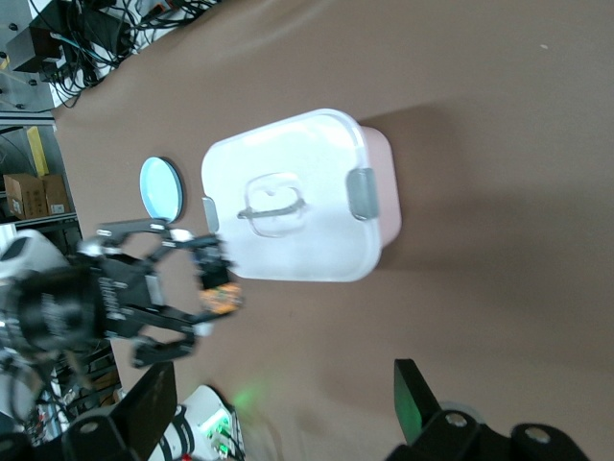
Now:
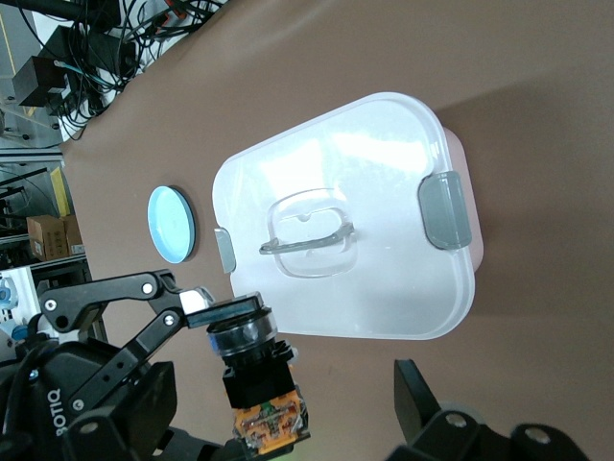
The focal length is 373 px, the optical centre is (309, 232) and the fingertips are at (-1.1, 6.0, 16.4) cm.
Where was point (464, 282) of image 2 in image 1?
[373, 242]
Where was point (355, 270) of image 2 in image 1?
[304, 232]
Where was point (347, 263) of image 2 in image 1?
[299, 227]
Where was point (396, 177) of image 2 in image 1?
[333, 169]
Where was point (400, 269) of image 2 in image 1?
[333, 232]
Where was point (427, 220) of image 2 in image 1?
[351, 200]
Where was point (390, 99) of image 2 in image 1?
[331, 114]
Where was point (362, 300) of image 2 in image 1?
[307, 253]
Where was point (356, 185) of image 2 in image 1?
[307, 172]
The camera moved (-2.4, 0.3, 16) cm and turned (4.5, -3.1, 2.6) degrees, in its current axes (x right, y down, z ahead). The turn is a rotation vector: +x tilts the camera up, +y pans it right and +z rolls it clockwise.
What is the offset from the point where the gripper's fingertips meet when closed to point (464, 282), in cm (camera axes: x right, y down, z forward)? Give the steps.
Match in image 1: (373, 242)
Lens distortion: small
Corrected for the turn = (373, 242) rotated by (-4.5, 3.1, -2.6) degrees = (395, 268)
Shift in x = 395 - 464 = -69 px
Pixels from centre = 395 - 309 = 86 px
Depth = (focal length * move right - pixels from centre * move ahead) / shift = (373 * (-2.4) - 86 * 16) / (-69) = (-895.2 - 1376) / (-69) = -2271.2 / (-69) = 32.9 cm
Right of the camera ≈ 13.9 cm
Down from the camera ≈ 4.5 cm
From the fingertips = (right, down, depth) - fingertips = (13.9, 4.5, 32.9) - (-1.1, 6.0, 16.4) = (15.0, -1.5, 16.5) cm
If I closed now, would that point be between the fingertips? no
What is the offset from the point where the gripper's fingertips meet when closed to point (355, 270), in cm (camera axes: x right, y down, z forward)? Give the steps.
Match in image 1: (304, 232)
Lens distortion: small
Corrected for the turn = (304, 232) rotated by (-4.5, 3.1, -2.6) degrees = (325, 261)
Shift in x = 325 - 355 = -30 px
Pixels from centre = 325 - 309 = 16 px
Depth = (focal length * move right - pixels from centre * move ahead) / shift = (373 * (-2.4) - 16 * 16) / (-30) = (-895.2 - 256) / (-30) = -1151.2 / (-30) = 38.4 cm
Right of the camera = (x - centre x) * depth / focal length = (355 - 309) * 38.4 / 373 = 4.7 cm
Down from the camera = (y - centre y) * depth / focal length = (270 - 232) * 38.4 / 373 = 3.9 cm
From the fingertips = (right, down, depth) - fingertips = (4.7, 3.9, 38.4) - (-1.1, 6.0, 16.4) = (5.8, -2.1, 22.0) cm
If I closed now, would that point be between the fingertips? no
